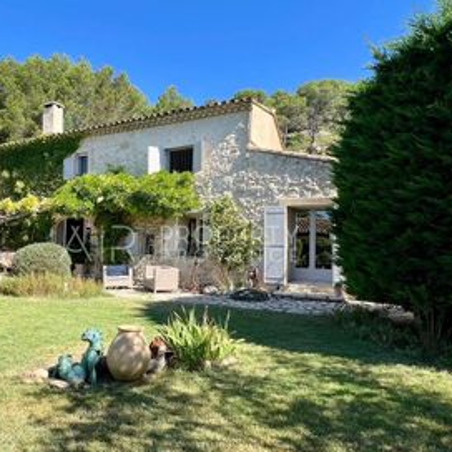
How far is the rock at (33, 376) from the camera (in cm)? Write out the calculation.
Edges: (21, 377), (48, 374)
Actual span: about 28.0 cm
Span in pixels = sqrt((48 - 21)^2 + (377 - 374)^2) = 27 px
Focal length: about 460 px
Distance = focal length * actual span / span in pixels = 460 * 28.0 / 27 = 477.0 cm
